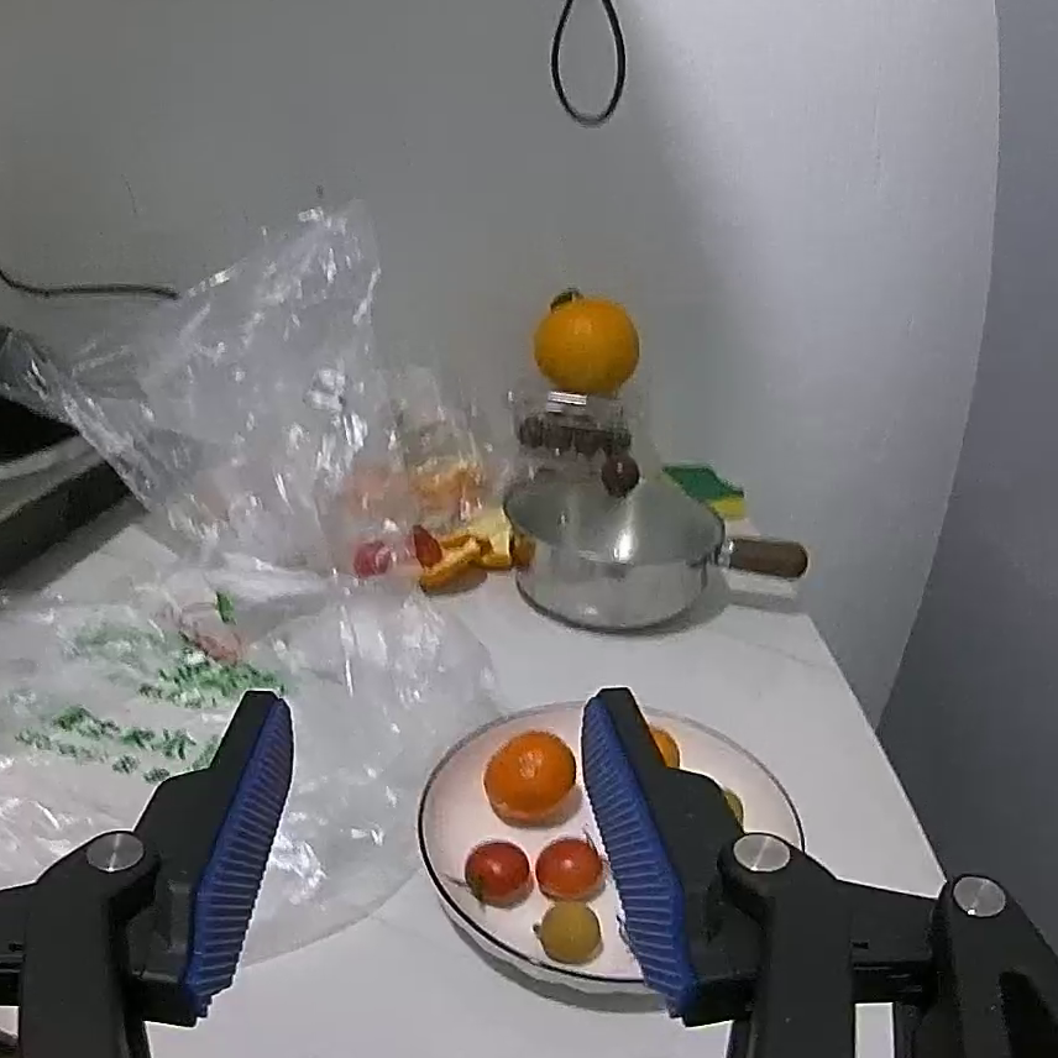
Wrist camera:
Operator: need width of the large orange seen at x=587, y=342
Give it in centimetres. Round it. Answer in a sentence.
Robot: The large orange seen at x=587, y=342 is approximately 9 centimetres in width.
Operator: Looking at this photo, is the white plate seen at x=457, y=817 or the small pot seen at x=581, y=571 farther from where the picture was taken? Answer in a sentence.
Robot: Of the pair the white plate seen at x=457, y=817 and the small pot seen at x=581, y=571, the one farther out is the small pot.
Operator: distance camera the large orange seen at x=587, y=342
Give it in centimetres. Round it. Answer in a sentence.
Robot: Looking through the camera, the large orange seen at x=587, y=342 is about 64 centimetres away.
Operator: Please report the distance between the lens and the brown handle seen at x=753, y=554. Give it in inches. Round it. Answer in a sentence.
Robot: The brown handle seen at x=753, y=554 appears at a camera distance of 21 inches.
